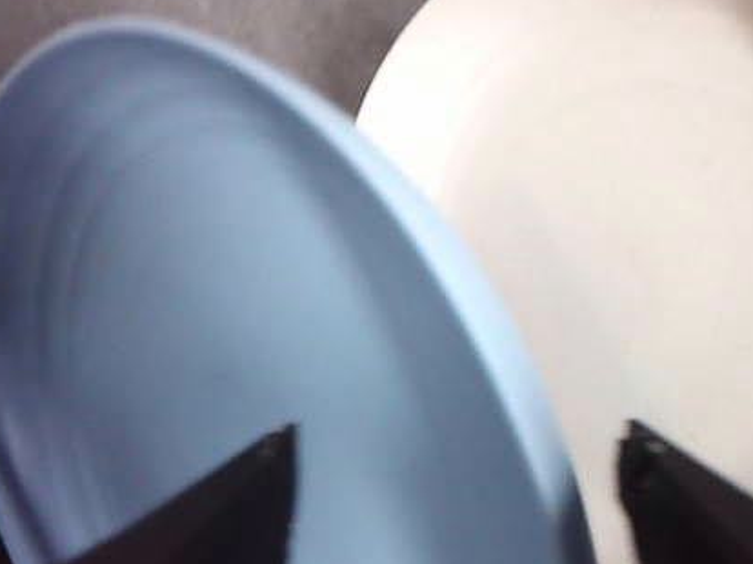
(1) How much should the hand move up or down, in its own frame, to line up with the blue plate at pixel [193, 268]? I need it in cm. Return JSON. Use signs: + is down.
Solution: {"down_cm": -1.2}
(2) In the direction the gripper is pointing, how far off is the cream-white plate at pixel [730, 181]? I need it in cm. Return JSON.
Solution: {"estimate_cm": 9.2}
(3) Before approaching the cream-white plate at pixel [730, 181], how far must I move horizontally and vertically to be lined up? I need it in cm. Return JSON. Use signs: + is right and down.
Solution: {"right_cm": 6.9, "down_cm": -2.2}
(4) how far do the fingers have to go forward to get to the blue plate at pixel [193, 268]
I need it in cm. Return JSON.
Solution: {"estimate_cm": 5.4}
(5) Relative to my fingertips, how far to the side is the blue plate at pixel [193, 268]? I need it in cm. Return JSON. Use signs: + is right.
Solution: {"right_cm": -5.8}
